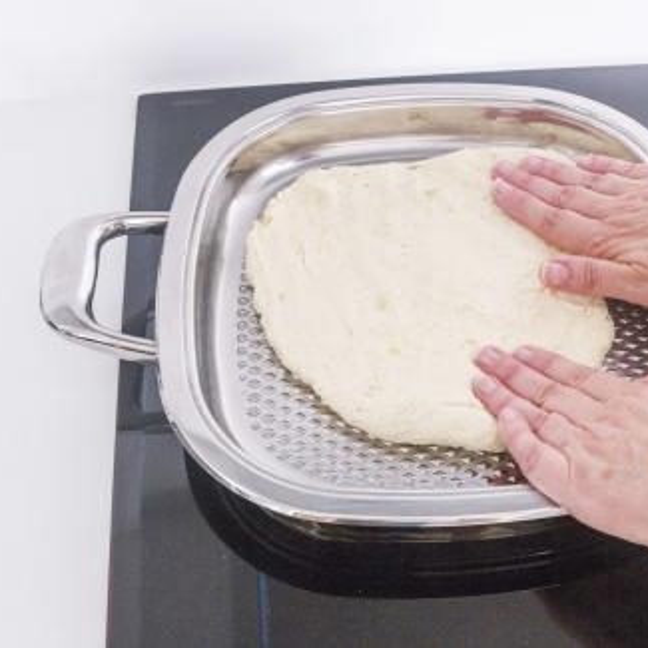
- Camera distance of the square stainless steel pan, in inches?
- 34.8in
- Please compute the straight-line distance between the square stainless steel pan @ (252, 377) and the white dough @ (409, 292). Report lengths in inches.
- 3.8in
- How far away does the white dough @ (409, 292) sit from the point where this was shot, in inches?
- 35.6in
